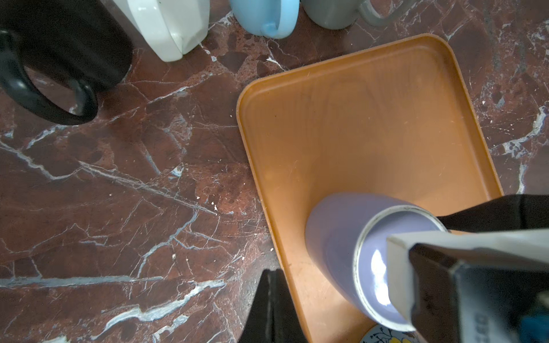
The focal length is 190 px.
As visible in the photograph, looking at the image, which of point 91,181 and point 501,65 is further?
point 501,65

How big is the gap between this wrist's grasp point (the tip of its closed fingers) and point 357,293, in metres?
0.063

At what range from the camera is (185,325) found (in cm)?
18.9

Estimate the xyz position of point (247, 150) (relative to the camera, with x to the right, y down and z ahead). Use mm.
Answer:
(-26, -19, 193)

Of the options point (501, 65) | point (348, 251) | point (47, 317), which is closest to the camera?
point (348, 251)

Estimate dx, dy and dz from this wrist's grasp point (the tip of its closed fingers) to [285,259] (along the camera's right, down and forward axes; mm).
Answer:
(14, 36, 107)

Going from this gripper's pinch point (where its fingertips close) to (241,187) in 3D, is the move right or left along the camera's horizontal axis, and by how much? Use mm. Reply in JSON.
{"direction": "left", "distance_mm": 33}

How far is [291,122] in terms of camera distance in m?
0.212

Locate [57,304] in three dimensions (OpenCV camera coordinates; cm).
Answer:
(-20.0, 11.6, 17.8)

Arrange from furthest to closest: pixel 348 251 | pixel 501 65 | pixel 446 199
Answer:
pixel 501 65 > pixel 446 199 > pixel 348 251

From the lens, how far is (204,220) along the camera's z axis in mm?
198

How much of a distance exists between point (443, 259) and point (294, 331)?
0.052 meters

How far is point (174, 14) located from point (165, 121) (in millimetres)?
90

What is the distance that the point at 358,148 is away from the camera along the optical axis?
0.219 meters

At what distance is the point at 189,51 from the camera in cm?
20.2

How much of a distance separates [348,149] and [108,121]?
0.832 ft

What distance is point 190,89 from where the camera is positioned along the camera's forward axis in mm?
205

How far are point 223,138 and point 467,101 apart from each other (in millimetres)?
289

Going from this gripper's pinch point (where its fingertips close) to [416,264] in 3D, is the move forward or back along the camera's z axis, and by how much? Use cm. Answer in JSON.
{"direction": "back", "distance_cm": 2.5}

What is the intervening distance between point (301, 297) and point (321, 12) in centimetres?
28.7

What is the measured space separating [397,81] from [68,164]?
14.33 inches

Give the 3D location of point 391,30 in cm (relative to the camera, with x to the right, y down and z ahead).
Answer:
(14.7, -16.4, 23.9)

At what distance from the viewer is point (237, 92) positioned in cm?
21.1

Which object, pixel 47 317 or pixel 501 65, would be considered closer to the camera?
pixel 47 317

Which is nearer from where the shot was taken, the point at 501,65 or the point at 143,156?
the point at 143,156

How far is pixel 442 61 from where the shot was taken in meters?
0.238

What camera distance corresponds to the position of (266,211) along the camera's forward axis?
201 millimetres
